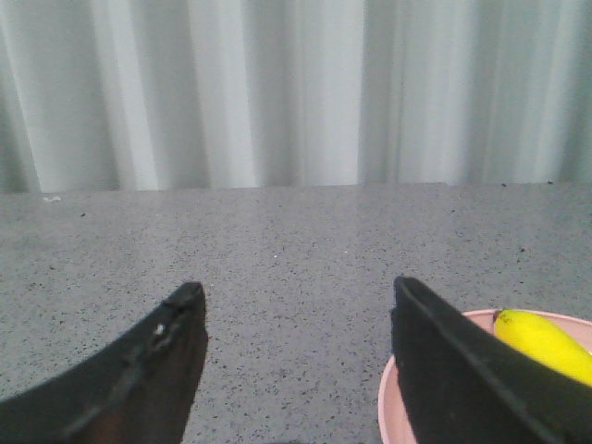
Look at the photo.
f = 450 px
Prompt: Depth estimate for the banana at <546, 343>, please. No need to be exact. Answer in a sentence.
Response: The banana at <546, 343> sits 281 millimeters from the camera.

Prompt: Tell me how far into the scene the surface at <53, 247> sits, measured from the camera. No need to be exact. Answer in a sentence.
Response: The surface at <53, 247> sits 517 millimeters from the camera.

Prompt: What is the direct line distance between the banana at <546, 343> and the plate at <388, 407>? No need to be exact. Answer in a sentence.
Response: The direct distance between the banana at <546, 343> and the plate at <388, 407> works out to 104 millimeters.

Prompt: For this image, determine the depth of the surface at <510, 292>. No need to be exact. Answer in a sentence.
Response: The surface at <510, 292> lies at roughly 416 millimeters from the camera.

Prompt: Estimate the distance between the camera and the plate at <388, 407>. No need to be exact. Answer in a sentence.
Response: The estimated depth of the plate at <388, 407> from the camera is 269 millimeters.

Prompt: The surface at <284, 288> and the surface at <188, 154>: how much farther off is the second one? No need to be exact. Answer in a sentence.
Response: The distance from the camera to the surface at <188, 154> minus the distance to the surface at <284, 288> comes out to 252 millimeters.

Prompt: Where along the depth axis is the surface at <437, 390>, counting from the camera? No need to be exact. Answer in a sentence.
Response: In this image, the depth of the surface at <437, 390> is roughly 87 millimeters.

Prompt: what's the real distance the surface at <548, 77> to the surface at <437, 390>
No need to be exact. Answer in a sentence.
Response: A string stretched from the surface at <548, 77> to the surface at <437, 390> would measure 643 millimeters.

